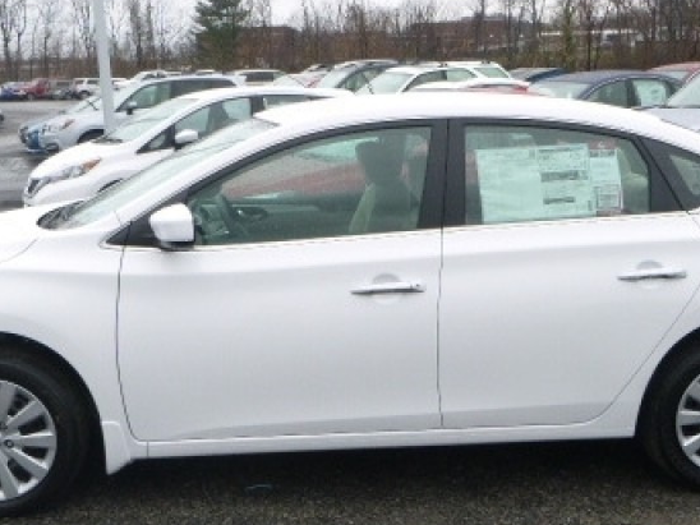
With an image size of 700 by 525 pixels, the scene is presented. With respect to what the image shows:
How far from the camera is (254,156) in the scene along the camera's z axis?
164 inches

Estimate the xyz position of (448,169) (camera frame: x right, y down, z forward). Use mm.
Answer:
(409, -385, 4164)

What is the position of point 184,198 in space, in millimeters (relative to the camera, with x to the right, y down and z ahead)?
(-673, -259, 4076)

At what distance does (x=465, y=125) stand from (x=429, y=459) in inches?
61.8

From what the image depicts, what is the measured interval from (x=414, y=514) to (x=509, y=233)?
1.22 m

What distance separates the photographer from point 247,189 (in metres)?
4.17

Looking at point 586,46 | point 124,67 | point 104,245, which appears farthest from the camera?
point 124,67

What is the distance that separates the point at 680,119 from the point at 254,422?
8850 millimetres

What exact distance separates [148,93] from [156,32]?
6045cm

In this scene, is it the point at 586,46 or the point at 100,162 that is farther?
the point at 586,46

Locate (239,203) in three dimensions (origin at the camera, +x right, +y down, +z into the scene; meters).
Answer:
(-0.46, -0.24, 4.14)

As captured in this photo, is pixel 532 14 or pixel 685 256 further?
pixel 532 14

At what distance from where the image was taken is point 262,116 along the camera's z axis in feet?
16.1

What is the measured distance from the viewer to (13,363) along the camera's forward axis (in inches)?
156

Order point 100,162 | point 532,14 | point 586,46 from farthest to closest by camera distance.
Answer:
point 532,14 → point 586,46 → point 100,162

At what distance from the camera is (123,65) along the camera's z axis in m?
74.0

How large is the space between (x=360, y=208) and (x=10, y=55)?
81085mm

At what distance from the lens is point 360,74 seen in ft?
81.1

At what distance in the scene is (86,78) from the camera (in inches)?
2774

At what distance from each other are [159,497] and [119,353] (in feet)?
2.47

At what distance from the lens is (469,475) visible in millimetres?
4499

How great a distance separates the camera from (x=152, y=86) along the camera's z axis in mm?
18807

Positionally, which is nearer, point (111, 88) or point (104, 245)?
point (104, 245)
